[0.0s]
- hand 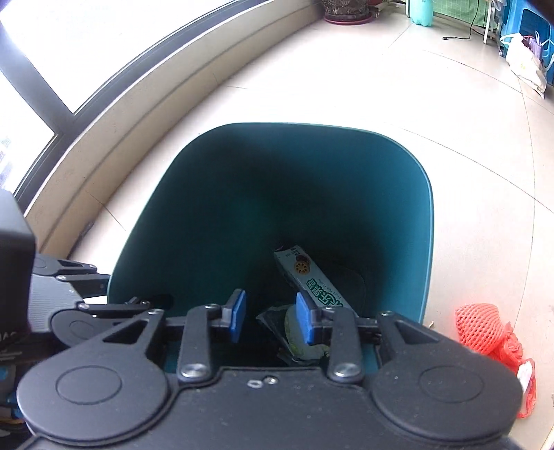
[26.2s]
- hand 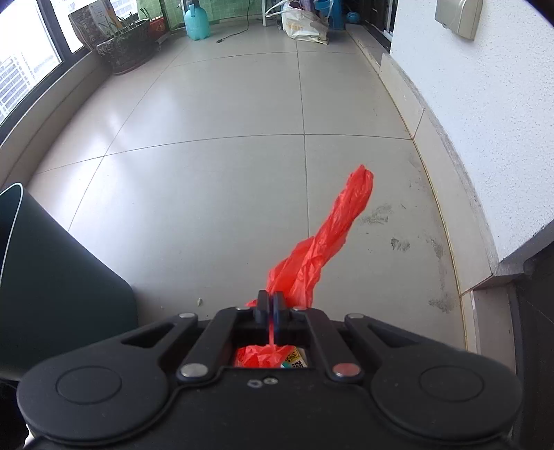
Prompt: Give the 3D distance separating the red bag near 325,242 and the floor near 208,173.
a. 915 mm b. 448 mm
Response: b

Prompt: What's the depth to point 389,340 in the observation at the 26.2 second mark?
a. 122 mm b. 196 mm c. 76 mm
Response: c

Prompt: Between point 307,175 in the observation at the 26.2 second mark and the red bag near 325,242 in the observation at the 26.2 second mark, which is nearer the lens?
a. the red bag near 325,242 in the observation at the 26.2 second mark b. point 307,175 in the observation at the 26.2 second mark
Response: a

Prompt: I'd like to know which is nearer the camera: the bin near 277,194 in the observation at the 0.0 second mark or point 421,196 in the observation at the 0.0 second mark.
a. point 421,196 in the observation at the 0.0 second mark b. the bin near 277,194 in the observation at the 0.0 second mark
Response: a

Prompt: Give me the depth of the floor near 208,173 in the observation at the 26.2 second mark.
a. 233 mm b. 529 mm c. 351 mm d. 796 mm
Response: b

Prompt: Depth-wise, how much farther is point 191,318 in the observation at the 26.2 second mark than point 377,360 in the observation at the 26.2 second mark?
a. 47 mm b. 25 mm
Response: b

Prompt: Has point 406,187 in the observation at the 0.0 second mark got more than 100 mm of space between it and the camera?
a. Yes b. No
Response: a

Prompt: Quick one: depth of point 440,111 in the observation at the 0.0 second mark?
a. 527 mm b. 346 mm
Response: a

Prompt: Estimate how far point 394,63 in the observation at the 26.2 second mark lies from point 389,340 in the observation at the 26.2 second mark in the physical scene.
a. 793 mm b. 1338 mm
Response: a

